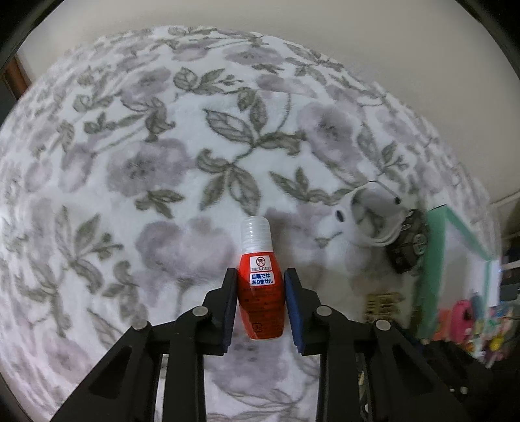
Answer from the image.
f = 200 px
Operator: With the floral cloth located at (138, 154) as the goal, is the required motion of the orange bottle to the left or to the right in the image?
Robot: Left
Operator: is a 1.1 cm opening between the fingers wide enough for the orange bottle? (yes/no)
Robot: No
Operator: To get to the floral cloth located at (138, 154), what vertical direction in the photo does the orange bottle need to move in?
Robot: Up
